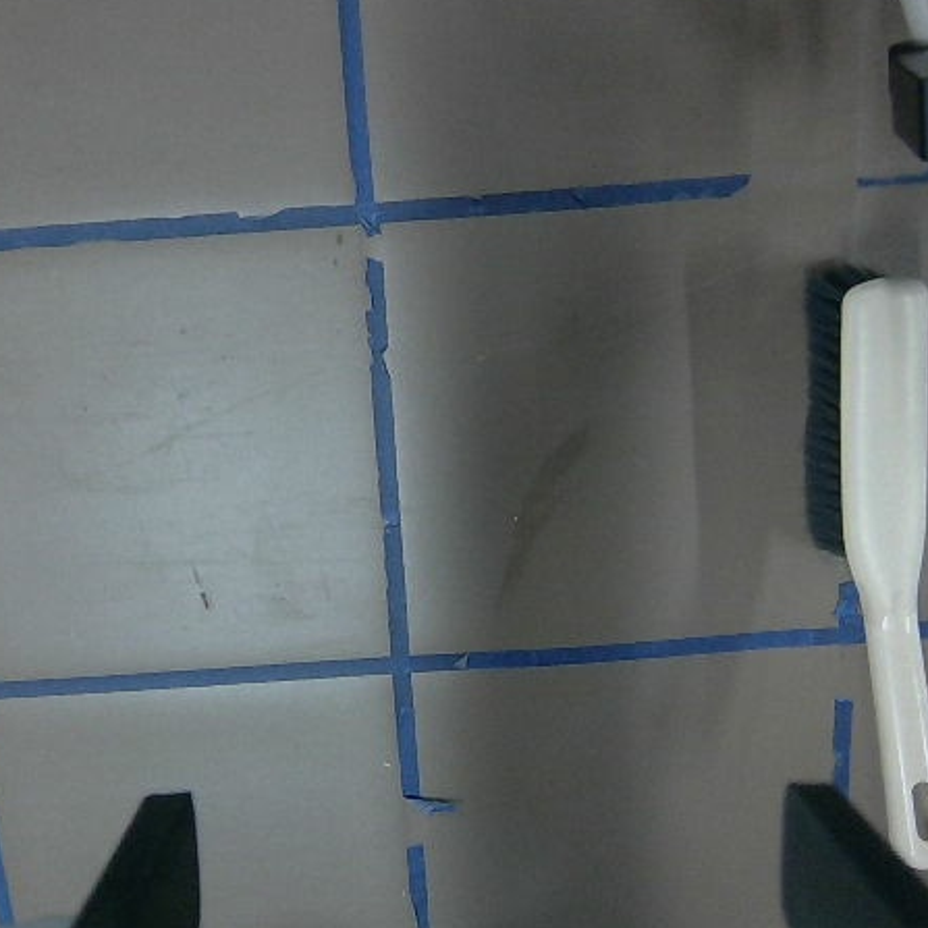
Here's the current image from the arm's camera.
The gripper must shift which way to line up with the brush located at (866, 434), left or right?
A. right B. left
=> A
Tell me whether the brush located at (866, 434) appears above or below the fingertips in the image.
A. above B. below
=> A
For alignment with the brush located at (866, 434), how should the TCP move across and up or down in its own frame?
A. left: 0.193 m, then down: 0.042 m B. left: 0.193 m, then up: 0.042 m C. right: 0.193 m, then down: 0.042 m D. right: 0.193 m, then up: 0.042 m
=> D
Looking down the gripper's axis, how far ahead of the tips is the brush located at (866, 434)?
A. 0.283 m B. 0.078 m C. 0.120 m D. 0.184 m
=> A
